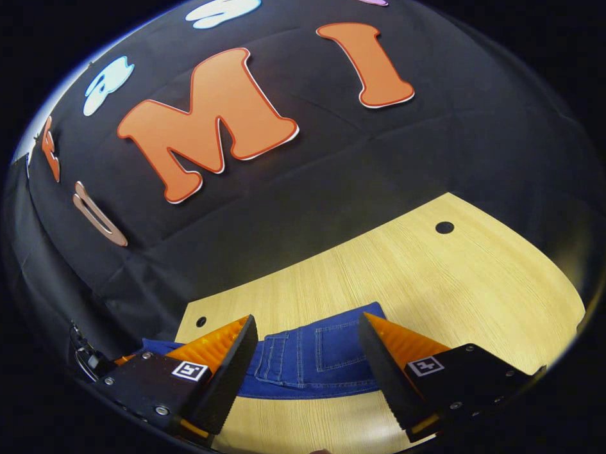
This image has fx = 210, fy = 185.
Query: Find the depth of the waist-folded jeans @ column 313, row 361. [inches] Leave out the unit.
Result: 11.7
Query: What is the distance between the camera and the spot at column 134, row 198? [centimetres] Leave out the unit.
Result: 40.9
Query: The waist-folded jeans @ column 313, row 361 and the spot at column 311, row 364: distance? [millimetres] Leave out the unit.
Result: 7
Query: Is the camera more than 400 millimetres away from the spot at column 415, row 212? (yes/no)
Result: yes
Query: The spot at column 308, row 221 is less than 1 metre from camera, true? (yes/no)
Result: yes
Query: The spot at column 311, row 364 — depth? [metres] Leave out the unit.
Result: 0.295
